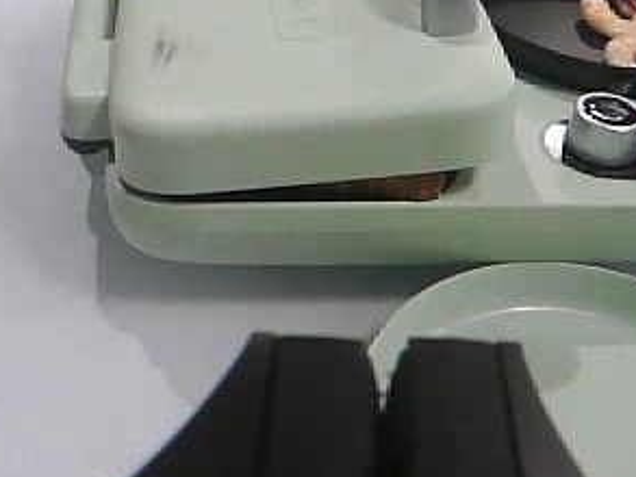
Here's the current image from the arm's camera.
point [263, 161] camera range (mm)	406
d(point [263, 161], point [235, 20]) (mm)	80
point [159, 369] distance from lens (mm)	431
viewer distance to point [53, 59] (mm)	613
